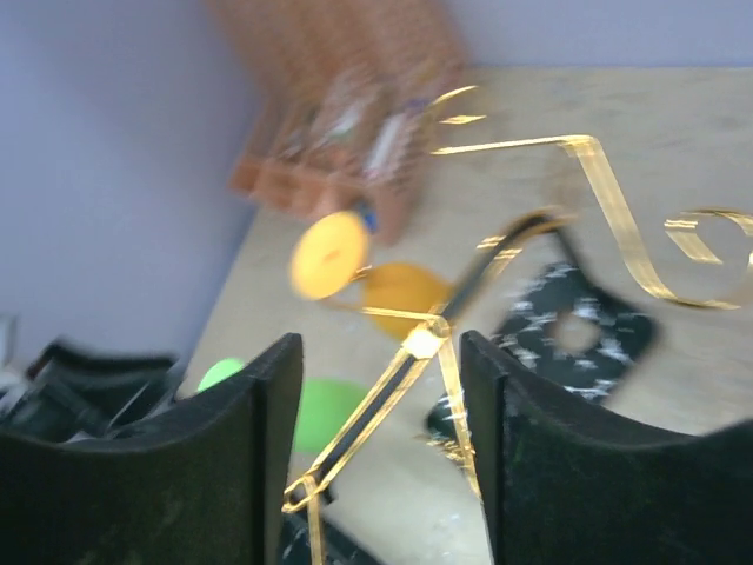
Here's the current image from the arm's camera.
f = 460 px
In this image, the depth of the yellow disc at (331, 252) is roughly 38.6 cm.
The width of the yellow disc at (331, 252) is 8.1 cm.
